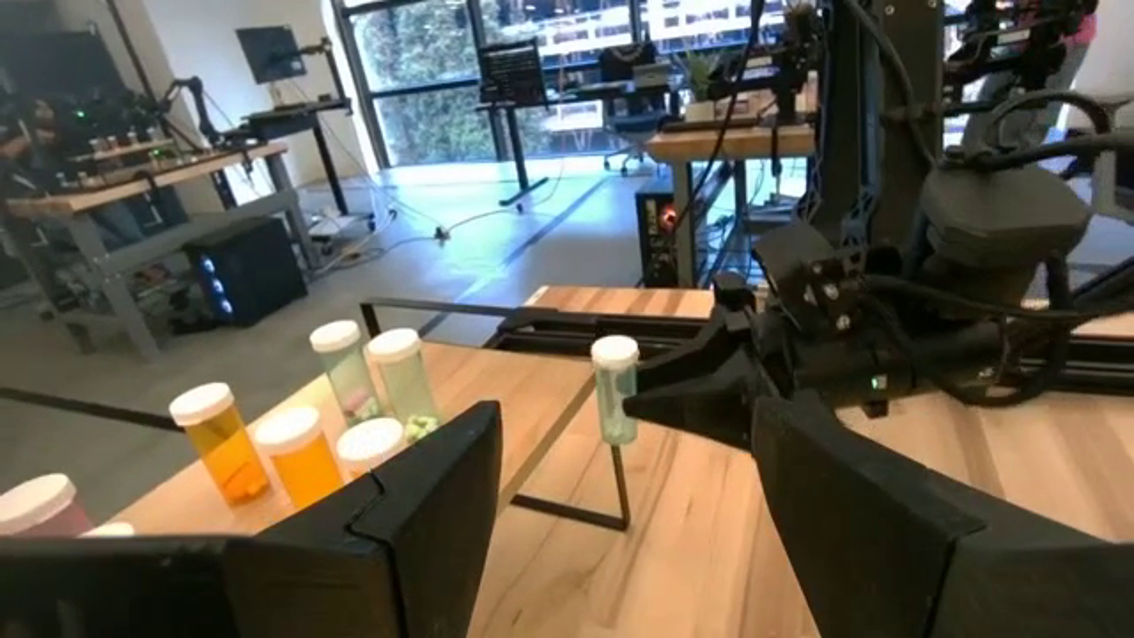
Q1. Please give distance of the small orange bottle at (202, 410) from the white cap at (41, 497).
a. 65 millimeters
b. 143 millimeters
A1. a

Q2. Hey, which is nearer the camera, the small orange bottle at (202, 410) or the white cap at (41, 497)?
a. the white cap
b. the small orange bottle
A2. a

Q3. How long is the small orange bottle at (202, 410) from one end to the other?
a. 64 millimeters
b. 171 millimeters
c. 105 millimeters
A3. a

